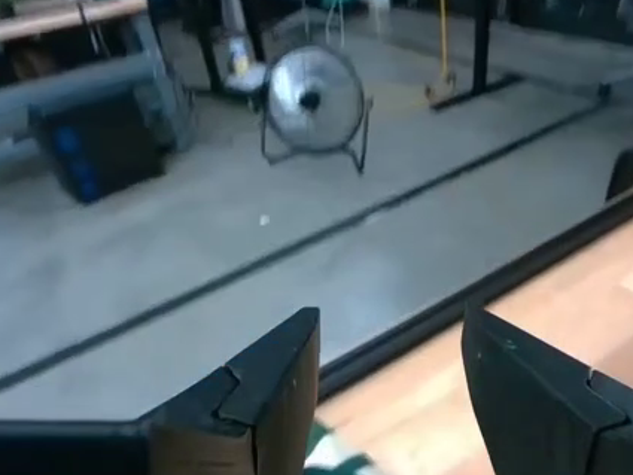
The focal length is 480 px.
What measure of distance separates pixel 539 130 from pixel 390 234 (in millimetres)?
1202

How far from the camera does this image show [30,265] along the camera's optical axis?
7.132 feet

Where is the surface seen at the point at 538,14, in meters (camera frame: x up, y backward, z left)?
(1.698, -3.565, -1.687)

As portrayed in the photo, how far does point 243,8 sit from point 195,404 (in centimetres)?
393.7

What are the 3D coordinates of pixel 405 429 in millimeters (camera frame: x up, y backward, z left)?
(-147, -362, -69)

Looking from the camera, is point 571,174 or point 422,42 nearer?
point 571,174

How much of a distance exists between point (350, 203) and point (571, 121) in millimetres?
1379

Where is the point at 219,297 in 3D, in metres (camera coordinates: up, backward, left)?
(-0.223, -1.825, 0.359)

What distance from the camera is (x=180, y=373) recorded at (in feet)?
5.080

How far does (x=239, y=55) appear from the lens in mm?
3554

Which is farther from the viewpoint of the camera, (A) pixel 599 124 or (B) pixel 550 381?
(A) pixel 599 124

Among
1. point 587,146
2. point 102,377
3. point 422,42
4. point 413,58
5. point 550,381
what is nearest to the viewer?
point 550,381

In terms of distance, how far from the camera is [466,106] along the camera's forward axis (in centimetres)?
291.4

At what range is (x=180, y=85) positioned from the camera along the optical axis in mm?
3199

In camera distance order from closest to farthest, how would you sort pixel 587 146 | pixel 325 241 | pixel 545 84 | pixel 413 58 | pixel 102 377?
1. pixel 102 377
2. pixel 325 241
3. pixel 587 146
4. pixel 545 84
5. pixel 413 58

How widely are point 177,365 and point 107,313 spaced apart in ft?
1.475

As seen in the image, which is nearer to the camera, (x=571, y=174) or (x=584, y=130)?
(x=571, y=174)

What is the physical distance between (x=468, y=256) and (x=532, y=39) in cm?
272.2

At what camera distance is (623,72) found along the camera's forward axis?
2.867 m

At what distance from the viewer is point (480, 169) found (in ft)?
7.524

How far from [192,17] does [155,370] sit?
2.575m

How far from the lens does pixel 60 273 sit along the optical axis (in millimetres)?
2101

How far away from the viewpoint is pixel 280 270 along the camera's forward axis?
190.6 centimetres
